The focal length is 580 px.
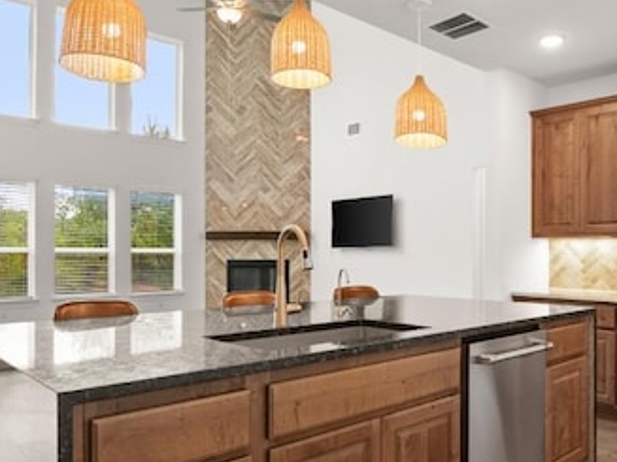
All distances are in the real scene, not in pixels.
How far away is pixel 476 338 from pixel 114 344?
1.34m

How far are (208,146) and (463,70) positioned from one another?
14.5ft

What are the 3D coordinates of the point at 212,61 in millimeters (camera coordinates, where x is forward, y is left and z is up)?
(8762, 1357, 2461)

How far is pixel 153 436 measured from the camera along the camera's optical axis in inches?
54.2

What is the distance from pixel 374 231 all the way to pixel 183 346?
15.6ft

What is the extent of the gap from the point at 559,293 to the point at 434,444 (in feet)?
9.20

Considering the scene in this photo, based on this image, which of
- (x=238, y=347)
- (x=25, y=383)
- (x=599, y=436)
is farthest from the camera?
(x=599, y=436)

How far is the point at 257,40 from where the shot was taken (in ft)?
30.0

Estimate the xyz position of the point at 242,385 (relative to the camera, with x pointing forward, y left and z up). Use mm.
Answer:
(1560, 169, -412)

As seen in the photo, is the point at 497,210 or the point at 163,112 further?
the point at 163,112

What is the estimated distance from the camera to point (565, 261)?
16.1ft

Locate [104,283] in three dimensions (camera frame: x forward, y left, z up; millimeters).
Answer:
(7847, 2595, -696)

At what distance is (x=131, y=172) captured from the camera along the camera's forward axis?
8.01 m

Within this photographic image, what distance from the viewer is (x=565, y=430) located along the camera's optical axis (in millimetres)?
2708

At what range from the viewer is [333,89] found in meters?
7.32

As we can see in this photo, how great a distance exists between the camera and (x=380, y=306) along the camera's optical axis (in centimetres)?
302

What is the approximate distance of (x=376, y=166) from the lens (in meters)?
6.58

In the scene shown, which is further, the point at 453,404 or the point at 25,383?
the point at 453,404

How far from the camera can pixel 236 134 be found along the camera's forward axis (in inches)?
346

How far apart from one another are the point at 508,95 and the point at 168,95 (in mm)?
5268

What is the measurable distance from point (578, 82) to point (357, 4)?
96.4 inches

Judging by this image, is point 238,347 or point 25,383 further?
point 238,347

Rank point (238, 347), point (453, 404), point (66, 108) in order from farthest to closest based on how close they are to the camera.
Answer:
point (66, 108)
point (453, 404)
point (238, 347)
